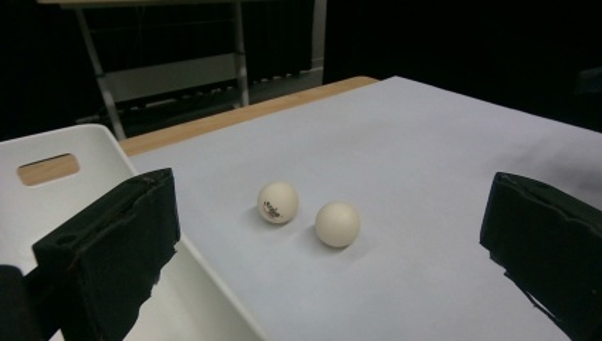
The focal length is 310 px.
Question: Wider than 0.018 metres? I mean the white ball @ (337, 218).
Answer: yes

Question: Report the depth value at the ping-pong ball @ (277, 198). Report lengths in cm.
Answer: Its depth is about 28.4 centimetres.

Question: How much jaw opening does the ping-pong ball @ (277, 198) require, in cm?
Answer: Probably around 3.7 centimetres.

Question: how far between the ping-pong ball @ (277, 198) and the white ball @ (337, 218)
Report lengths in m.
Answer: They're about 0.059 metres apart.

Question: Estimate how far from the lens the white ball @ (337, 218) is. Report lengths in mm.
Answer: It's 260 millimetres away.

